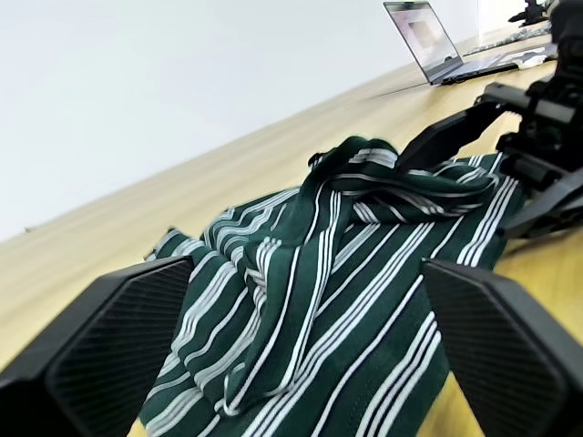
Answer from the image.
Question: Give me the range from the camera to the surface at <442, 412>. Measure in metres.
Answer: Close to 0.112 m.

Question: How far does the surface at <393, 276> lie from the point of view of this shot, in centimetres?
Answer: That's 17.3 cm.

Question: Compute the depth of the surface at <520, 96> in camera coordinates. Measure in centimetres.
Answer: Maybe 19.0 cm.

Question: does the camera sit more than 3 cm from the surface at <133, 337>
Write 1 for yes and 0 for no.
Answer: 1

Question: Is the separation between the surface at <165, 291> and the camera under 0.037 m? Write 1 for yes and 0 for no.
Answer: 0

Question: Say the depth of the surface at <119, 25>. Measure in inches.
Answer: 22.2 in from the camera.

